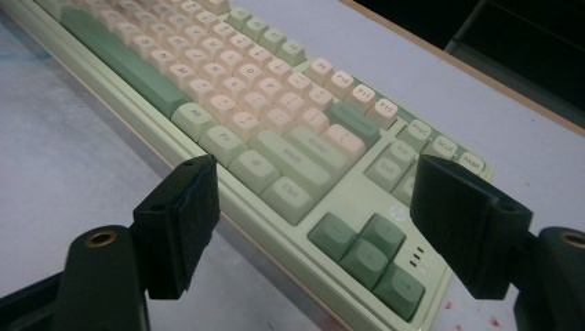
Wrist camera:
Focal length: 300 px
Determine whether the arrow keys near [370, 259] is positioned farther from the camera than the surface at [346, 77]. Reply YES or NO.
NO

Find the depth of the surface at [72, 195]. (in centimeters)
Close to 14.8 centimeters.

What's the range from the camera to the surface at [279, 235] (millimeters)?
I'd estimate 143 millimeters.

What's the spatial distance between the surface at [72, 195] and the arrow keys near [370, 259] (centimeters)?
Around 14.8 centimeters.

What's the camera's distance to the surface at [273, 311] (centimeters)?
Depth: 13.8 centimeters.

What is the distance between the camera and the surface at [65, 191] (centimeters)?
Looks like 14.9 centimeters.

